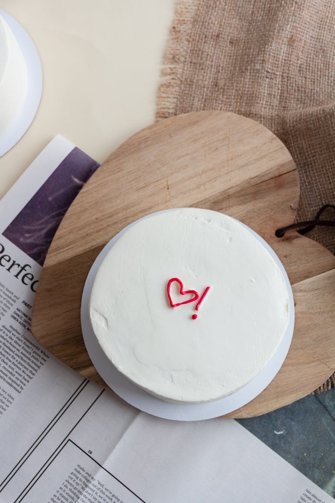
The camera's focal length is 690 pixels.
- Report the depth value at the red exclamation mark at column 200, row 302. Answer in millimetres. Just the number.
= 548
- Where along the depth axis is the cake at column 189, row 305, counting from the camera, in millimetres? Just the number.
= 550
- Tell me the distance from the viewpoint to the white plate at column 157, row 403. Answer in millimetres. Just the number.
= 583
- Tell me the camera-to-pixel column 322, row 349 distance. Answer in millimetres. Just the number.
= 588
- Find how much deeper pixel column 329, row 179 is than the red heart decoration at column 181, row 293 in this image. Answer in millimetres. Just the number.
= 88
